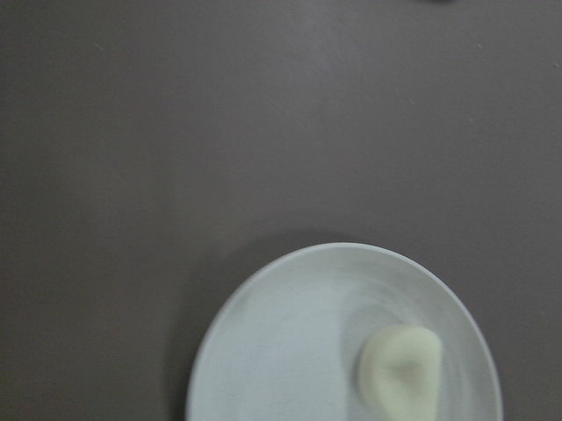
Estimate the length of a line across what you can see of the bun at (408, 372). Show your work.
Actual size: about 5.7 cm
Edge pixels: (357, 370), (441, 374)
Size in pixels = sqrt((441 - 357)^2 + (374 - 370)^2) = 84 px
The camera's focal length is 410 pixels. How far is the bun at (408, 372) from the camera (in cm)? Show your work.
Depth = focal length * actual size / size in pixels = 410 * 5.7 / 84 = 27.8 cm
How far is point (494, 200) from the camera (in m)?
0.315
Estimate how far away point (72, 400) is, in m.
0.234
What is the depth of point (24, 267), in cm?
24.0
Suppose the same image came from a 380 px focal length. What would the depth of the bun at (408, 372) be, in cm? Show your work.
Depth = focal length * actual size / size in pixels = 380 * 5.7 / 84 = 25.8 cm
